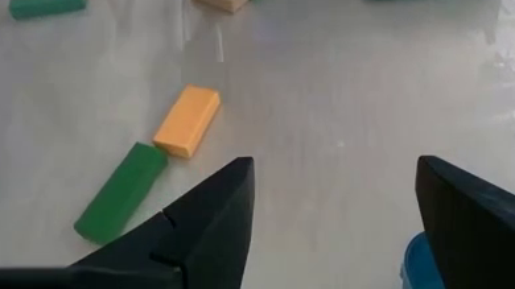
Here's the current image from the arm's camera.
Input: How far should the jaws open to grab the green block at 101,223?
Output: roughly 2.8cm
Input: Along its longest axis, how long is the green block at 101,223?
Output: Maybe 7.5cm.
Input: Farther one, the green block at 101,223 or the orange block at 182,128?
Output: The orange block is the more distant one.
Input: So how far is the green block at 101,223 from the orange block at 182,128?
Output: Roughly 8.7cm.
